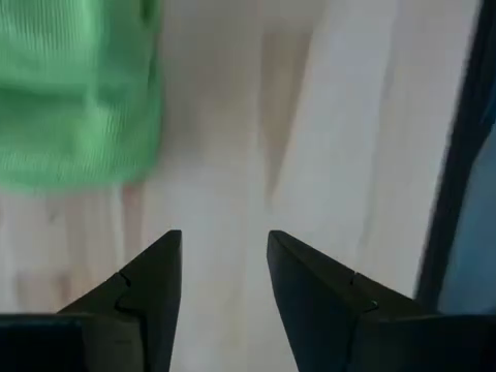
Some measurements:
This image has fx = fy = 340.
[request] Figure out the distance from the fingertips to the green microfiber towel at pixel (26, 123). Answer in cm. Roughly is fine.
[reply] 17
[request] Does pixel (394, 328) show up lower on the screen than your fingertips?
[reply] yes
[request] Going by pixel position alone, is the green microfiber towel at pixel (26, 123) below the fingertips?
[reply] no
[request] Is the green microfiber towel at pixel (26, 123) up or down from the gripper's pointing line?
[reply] up
